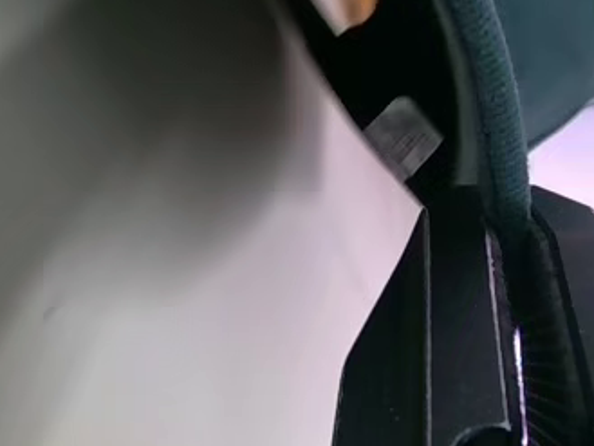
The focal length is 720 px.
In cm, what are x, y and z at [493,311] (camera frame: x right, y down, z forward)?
(1.9, 0.9, 6.8)

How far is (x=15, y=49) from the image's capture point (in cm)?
12.3

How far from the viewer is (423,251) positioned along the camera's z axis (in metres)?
0.078

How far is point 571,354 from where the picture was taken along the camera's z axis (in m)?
0.063

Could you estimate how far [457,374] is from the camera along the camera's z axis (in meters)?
0.063

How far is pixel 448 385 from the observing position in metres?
0.063

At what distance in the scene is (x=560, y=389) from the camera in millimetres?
64

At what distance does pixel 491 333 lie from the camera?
6.6 centimetres

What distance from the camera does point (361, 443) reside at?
0.205 feet

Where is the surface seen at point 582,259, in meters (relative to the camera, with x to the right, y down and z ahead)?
(0.029, 0.004, 0.071)

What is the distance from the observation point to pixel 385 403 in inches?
2.53

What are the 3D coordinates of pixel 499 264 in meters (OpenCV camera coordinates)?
(0.022, 0.005, 0.077)
